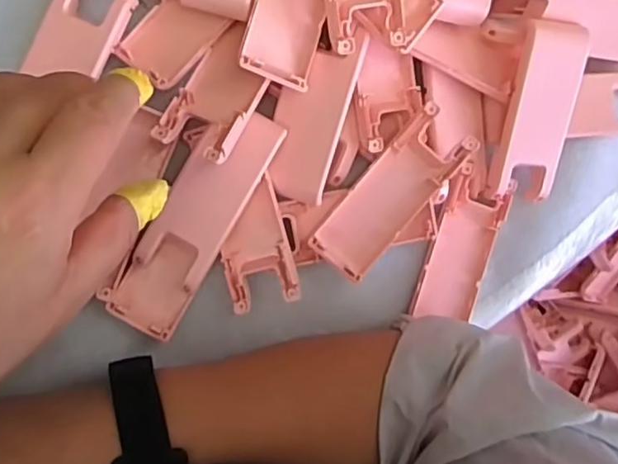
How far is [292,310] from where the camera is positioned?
0.374 metres

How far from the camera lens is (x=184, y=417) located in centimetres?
29.3

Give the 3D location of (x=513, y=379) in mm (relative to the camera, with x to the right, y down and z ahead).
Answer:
(95, 69, 303)

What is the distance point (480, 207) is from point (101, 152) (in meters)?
0.257

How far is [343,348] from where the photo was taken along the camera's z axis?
1.119ft

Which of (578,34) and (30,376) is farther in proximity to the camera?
(578,34)

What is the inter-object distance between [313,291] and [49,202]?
0.215 metres

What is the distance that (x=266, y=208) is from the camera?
1.140 feet

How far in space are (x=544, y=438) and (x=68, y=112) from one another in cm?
23.5

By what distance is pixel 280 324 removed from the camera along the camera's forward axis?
37.0cm

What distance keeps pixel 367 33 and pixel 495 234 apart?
5.76 inches

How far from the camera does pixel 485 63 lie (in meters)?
0.385

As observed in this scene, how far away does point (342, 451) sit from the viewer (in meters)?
0.315

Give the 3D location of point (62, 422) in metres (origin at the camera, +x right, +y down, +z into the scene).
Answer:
(-0.112, 0.086, 0.281)

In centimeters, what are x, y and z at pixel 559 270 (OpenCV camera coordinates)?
(15.9, 2.4, 41.5)

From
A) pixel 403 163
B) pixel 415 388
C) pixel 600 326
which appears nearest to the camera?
pixel 415 388

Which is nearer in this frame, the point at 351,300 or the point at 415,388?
the point at 415,388

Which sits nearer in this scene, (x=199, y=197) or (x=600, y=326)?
(x=199, y=197)

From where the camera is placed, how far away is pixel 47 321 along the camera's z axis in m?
0.201

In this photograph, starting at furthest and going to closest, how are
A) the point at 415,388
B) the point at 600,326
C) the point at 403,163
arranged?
the point at 600,326, the point at 403,163, the point at 415,388

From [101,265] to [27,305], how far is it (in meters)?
0.031

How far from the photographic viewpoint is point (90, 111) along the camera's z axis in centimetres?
20.1

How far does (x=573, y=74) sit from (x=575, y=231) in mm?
99
